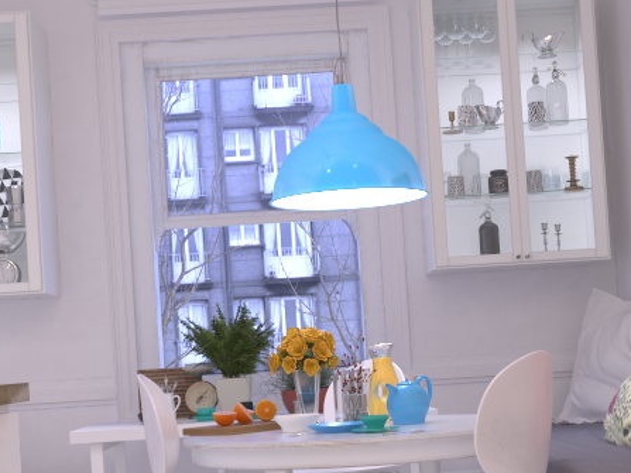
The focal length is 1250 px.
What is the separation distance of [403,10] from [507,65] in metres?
0.70

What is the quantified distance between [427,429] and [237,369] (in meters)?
2.03

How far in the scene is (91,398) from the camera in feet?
19.9

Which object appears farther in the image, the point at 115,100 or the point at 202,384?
the point at 115,100

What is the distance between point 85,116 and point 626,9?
263cm

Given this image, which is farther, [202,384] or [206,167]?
[206,167]

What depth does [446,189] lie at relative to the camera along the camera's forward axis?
5.82 metres

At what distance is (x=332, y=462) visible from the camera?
11.3ft

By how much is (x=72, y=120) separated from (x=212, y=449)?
2985 millimetres

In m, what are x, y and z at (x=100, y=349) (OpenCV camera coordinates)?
(-1.05, 0.55, 6.12)

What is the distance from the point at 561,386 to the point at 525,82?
4.88 feet

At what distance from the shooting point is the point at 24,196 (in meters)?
5.79

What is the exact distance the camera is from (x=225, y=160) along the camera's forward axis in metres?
6.37

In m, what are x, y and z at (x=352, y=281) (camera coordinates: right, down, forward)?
(0.28, 0.35, 9.52)

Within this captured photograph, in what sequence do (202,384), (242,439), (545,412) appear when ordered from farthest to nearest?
1. (202,384)
2. (242,439)
3. (545,412)

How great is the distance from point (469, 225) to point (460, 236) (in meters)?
0.07

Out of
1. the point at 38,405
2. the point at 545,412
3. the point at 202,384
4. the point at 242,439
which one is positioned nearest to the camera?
the point at 545,412

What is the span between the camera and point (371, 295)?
6.20 metres

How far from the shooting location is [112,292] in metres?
6.14

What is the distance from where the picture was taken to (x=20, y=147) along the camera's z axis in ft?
19.1

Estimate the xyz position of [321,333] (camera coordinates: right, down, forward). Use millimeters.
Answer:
(19, 325, 4163)

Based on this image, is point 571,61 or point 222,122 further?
point 222,122

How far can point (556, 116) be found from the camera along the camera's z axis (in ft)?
19.2
